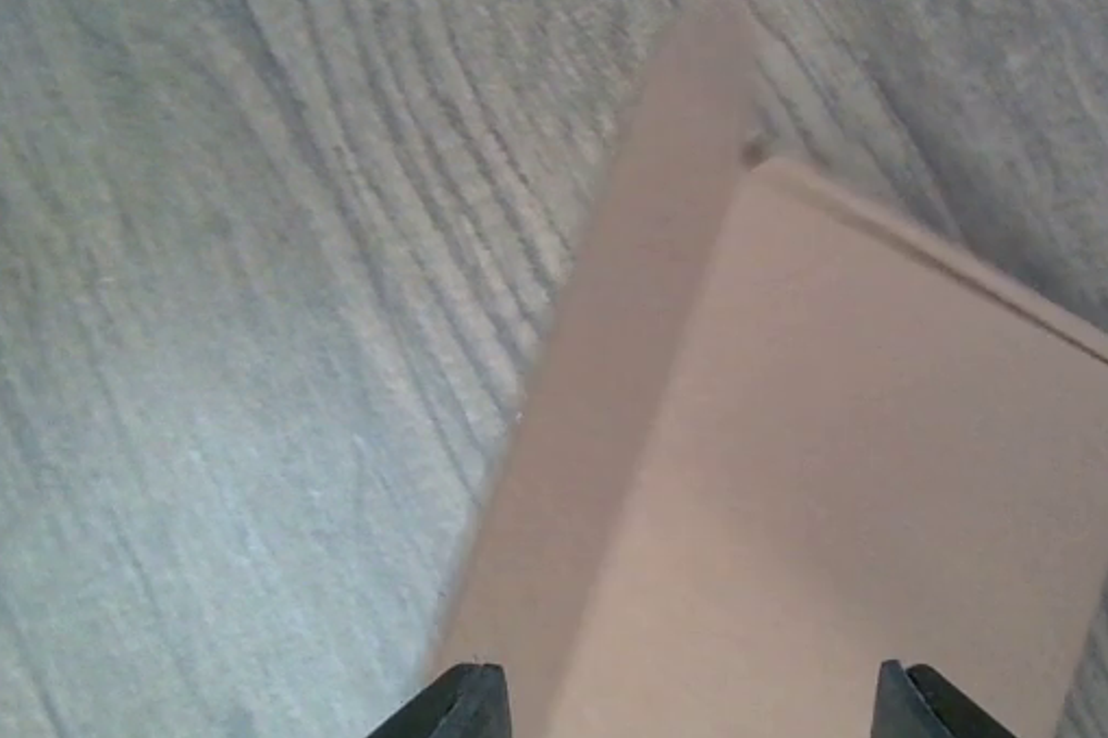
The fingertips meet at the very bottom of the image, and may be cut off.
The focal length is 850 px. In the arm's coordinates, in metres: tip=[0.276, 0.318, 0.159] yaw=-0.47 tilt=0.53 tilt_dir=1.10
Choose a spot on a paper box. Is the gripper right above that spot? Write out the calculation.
Paper box: at (815, 451)
Spot straight below the gripper: (691, 575)
Error right in the image ≈ 0.035 m
Error up in the image ≈ 0.035 m
Image right, in the arm's axes = (cos(yaw), sin(yaw)) = (cos(-0.47), sin(-0.47)) = (0.892, -0.453)
Image up, in the arm's axes = (-sin(yaw), cos(yaw)) = (0.453, 0.892)
Move = error right * image right + error up * image up = 0.035 * (0.892, -0.453) + 0.035 * (0.453, 0.892) = (0.047, 0.015) m
New position = tip + move = (0.276, 0.318) + (0.047, 0.015) = (0.323, 0.333) m
Length of the move = sqrt(0.047^2 + 0.015^2) = 0.049 m
Lined up (within 0.02 m)? 0.049 >= 0.02, so no
